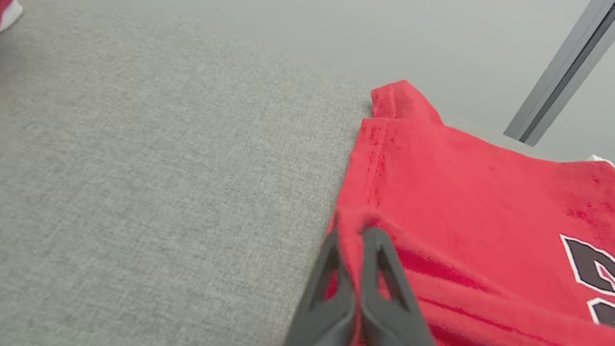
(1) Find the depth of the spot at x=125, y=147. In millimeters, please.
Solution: Close to 222 mm.
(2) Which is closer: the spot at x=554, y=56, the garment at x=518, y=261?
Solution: The garment at x=518, y=261 is the nearer one.
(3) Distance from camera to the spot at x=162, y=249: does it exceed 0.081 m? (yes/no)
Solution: Yes.
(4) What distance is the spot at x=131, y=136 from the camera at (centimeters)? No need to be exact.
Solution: Depth: 23 cm.
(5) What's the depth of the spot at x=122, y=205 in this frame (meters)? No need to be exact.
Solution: Depth: 0.19 m.
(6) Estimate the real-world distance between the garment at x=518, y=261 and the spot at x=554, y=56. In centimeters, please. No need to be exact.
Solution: Close to 51 cm.
